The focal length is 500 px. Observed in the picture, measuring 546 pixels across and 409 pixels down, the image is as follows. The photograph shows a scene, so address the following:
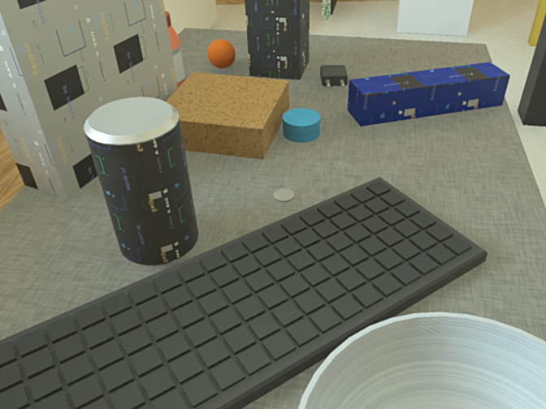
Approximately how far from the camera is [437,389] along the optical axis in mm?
296

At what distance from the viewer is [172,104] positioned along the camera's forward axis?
56.3 centimetres

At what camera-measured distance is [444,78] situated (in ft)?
1.94

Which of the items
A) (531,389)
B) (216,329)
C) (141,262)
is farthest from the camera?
(141,262)

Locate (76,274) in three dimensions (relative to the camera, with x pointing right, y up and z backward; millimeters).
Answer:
(-157, -56, -412)

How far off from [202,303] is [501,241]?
0.26 meters

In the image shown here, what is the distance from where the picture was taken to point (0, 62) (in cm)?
41.9

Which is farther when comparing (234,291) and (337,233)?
(337,233)

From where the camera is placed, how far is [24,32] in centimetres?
40.8

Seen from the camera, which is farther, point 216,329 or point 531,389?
point 216,329

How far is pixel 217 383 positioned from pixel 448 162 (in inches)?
13.42

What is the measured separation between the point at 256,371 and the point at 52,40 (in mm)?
320

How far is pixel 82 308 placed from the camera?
1.198 feet

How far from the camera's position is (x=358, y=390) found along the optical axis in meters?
0.28

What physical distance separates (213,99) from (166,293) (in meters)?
0.27

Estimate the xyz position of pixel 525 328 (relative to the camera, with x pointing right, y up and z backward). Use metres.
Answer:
(0.180, -0.089, -0.352)

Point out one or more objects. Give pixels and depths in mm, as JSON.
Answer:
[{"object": "box", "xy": [230, 113], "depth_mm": 543}, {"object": "plug", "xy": [333, 75], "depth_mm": 667}, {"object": "keyboard", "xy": [233, 312], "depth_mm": 353}]

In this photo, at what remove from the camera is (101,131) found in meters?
0.35
